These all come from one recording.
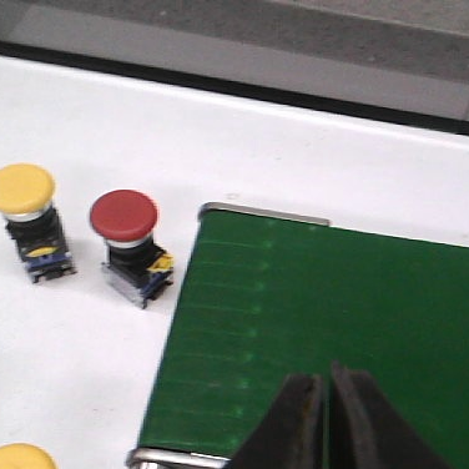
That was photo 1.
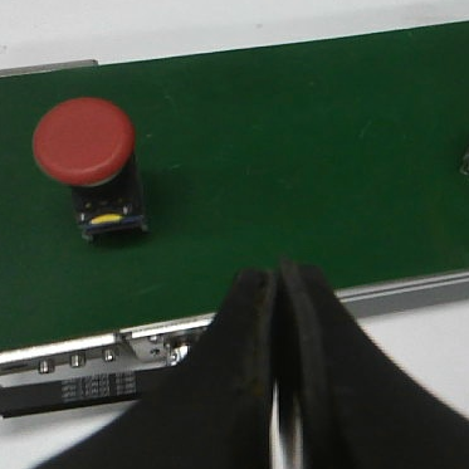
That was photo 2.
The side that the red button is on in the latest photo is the left.
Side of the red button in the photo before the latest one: left.
